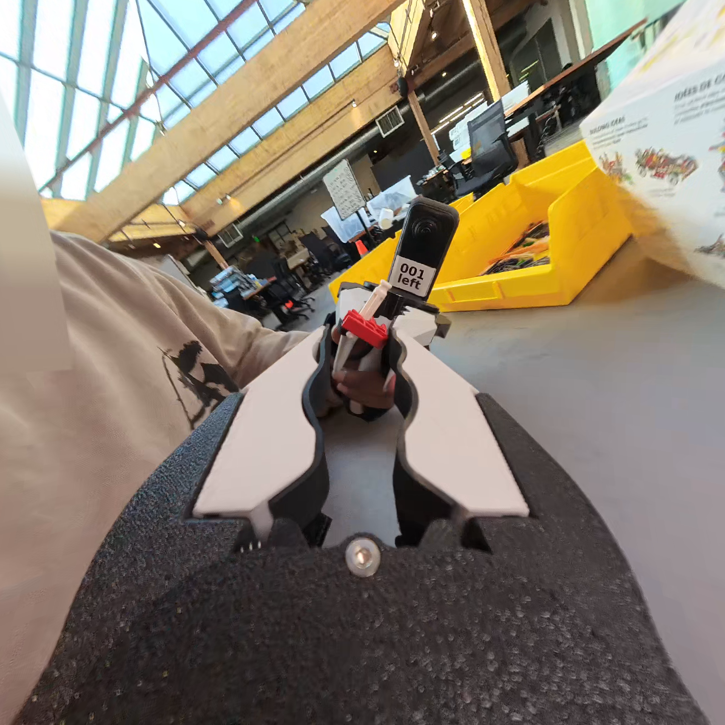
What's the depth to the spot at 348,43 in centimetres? Roughly 394.8 centimetres from the viewpoint.
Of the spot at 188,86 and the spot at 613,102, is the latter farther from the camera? no
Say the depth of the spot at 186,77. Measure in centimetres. I'd say 486.7 centimetres.
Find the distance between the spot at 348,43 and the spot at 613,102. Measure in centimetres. Around 540.9 centimetres.
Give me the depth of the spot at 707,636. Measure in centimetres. Depth: 10.8 centimetres.
